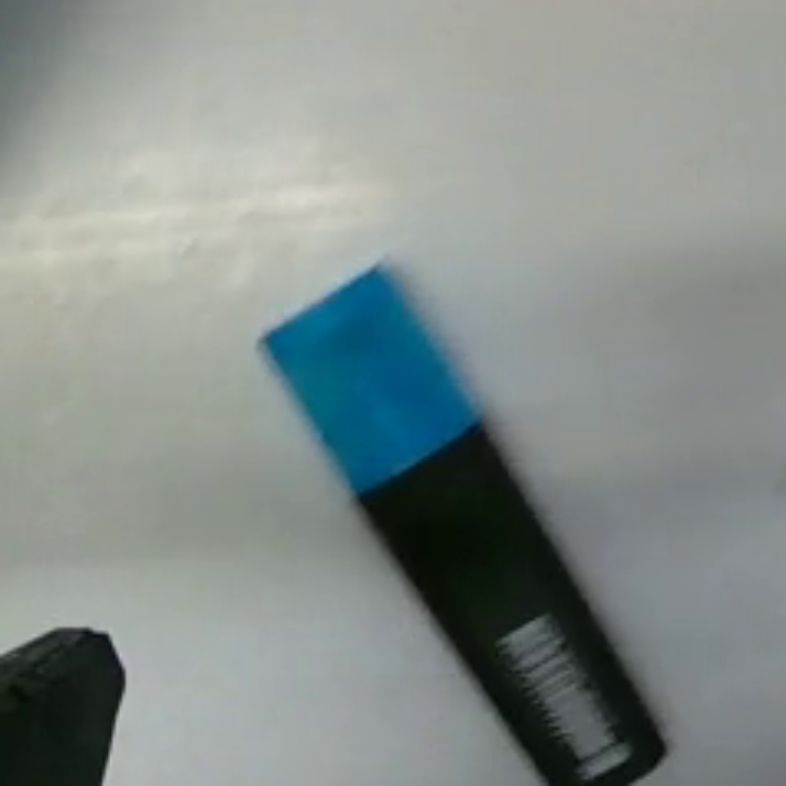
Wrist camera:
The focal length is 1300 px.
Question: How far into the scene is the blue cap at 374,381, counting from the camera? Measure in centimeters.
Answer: 22.1 cm

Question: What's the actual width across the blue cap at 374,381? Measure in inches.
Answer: 1.0 in

